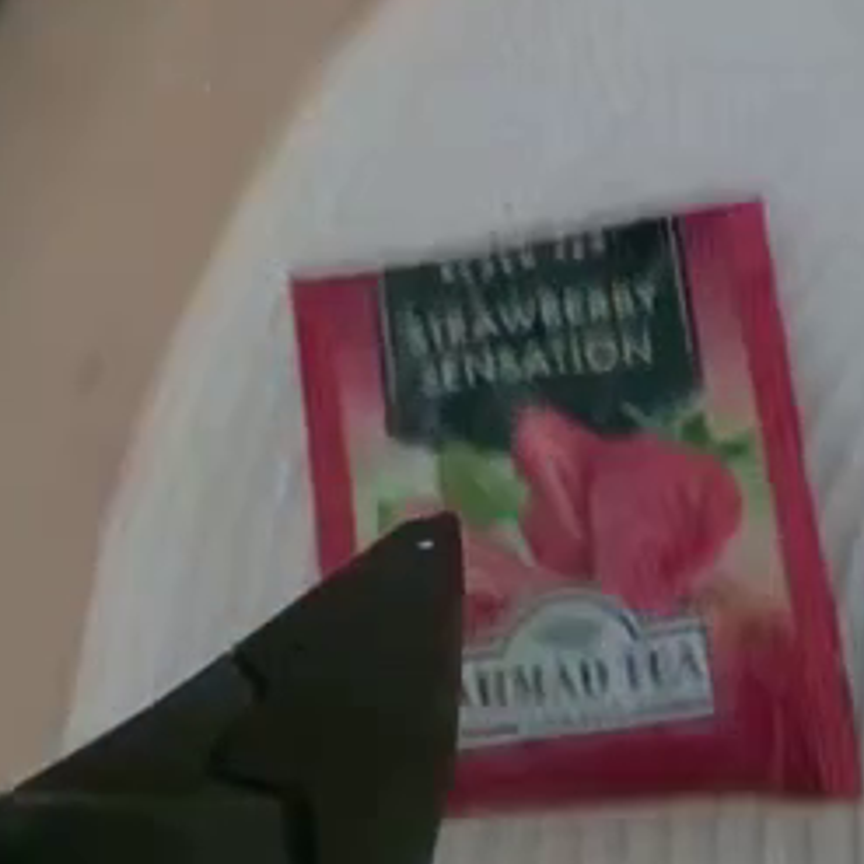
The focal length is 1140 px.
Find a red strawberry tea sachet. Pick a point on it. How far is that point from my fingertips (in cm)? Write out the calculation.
Where the fingertips would meet: at (659, 540), depth ~ 11.0 cm
Red strawberry tea sachet: at (550, 393), depth ~ 13.9 cm
Forward = object depth - fingertip depth = 13.9 - 11.0 = 2.9 cm
Right of the fingertips ~ -1.1 cm
Down from the fingertips ~ -1.3 cm
Straight-line distance = sqrt(forward**2 + right**2 + down**2) = sqrt(2.9**2 + (-1.1)**2 + (-1.3)**2) = 3.4 cm
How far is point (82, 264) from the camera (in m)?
0.166
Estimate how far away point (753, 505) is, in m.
0.133
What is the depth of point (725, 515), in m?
0.133
